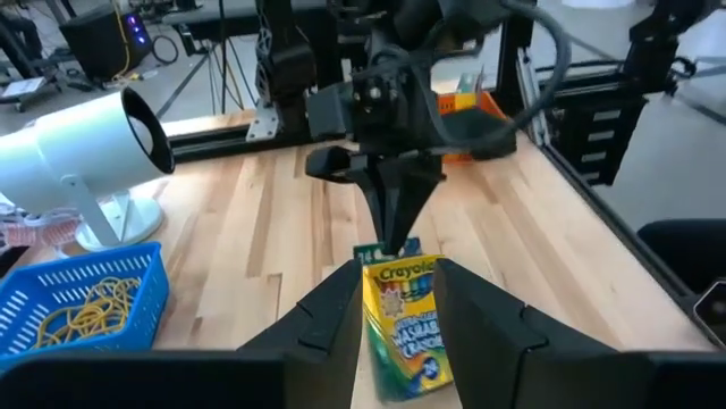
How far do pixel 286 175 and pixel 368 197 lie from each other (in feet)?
0.900

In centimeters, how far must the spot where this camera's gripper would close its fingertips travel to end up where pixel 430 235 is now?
31.8

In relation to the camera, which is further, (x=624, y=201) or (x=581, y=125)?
(x=624, y=201)

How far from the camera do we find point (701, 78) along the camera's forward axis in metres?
2.469

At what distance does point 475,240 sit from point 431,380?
180 mm

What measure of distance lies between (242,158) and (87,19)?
13.750ft

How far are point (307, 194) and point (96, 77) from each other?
439.7 cm

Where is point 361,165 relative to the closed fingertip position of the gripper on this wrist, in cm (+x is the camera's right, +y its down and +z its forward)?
(-1.4, -5.4, 19.8)

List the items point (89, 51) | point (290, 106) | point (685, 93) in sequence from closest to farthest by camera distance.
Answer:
point (290, 106)
point (685, 93)
point (89, 51)

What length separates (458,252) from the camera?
39.6cm

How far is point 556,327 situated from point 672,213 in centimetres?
197.1

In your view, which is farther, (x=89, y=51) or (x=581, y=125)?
(x=89, y=51)

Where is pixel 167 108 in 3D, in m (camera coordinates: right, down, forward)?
(-1.724, -0.859, 3.162)

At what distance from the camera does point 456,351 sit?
87mm

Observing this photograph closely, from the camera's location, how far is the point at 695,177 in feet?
5.628

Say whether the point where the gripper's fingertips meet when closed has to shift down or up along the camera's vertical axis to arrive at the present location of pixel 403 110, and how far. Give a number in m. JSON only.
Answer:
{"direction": "up", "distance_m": 0.092}

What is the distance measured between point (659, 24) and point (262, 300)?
705 mm

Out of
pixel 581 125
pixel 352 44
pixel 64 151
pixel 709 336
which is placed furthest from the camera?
pixel 352 44

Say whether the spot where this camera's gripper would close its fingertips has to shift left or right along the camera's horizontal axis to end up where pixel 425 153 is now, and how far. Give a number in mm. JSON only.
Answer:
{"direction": "right", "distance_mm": 36}

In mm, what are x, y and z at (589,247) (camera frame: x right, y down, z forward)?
(233, 41, 381)

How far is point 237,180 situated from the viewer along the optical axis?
560 mm

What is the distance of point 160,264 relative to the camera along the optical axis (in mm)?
379

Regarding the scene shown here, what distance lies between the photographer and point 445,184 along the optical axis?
0.493 m

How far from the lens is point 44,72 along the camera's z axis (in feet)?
12.452

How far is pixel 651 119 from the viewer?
2.160 m

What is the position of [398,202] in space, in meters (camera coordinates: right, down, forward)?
(0.026, -0.004, 0.291)

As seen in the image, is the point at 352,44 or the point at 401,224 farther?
the point at 352,44
